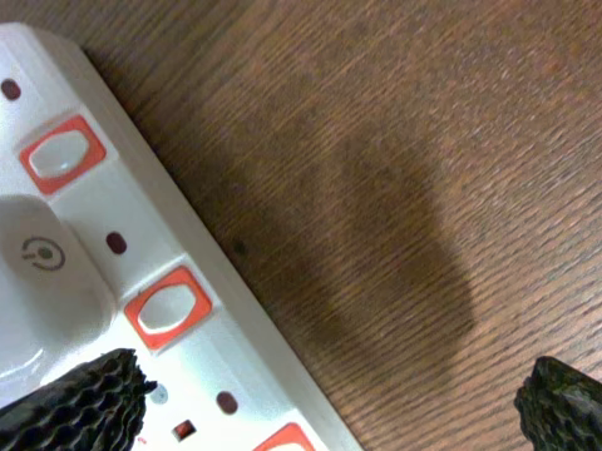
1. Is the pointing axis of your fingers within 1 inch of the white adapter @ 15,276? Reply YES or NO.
NO
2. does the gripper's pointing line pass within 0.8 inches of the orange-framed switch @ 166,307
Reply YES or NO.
NO
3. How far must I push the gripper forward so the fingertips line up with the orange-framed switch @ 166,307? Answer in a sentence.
The axial distance from the jaws to the orange-framed switch @ 166,307 is 0.9 inches.
